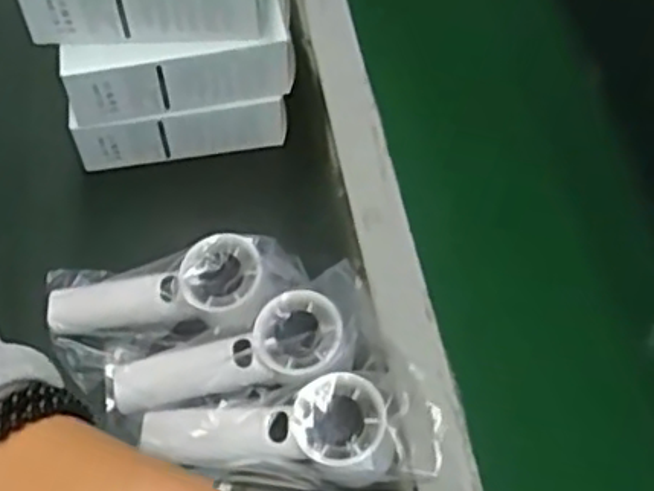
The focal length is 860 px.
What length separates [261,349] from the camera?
56.1 cm

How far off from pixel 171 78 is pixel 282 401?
0.243 metres

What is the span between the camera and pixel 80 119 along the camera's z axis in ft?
2.081

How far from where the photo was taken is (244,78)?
628mm

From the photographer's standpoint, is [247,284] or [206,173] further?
[206,173]

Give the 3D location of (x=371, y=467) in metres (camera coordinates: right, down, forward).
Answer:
(0.025, 0.129, 0.512)

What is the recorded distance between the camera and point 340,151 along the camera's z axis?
69.4 cm

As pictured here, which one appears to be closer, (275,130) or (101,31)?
(101,31)

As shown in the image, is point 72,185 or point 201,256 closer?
point 201,256

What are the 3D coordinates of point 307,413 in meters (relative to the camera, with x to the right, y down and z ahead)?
(-0.013, 0.104, 0.534)

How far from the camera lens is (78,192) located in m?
0.732

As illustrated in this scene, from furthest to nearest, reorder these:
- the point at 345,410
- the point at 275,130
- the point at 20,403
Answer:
the point at 275,130 → the point at 345,410 → the point at 20,403

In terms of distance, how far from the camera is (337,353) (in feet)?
1.792

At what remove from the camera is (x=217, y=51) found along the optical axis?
1.989 feet

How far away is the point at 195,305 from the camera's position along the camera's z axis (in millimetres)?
572

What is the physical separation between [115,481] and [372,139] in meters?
0.477

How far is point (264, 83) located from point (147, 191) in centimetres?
15.6

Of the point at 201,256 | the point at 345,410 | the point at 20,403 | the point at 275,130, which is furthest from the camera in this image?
the point at 275,130

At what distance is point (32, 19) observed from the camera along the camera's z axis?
1.896 feet

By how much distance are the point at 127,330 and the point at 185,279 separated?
0.056 metres

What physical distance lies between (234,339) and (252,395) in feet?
0.134

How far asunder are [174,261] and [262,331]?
3.24 inches

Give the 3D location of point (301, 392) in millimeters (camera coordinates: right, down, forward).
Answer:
(-16, 91, 537)
